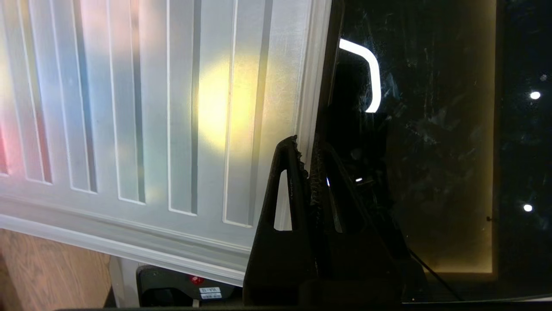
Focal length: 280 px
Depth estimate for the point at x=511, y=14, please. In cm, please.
About 15.6 cm.
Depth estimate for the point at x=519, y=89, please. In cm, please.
About 16.5 cm.
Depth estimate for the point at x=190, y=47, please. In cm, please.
About 13.5 cm.
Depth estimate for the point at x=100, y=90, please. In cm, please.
About 14.8 cm.
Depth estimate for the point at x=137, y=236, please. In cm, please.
About 15.6 cm.
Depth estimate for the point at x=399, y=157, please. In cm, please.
About 19.1 cm.
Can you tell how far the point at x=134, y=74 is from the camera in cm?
Looks like 14.3 cm.
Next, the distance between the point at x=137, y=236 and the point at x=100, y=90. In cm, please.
Approximately 8.3 cm.
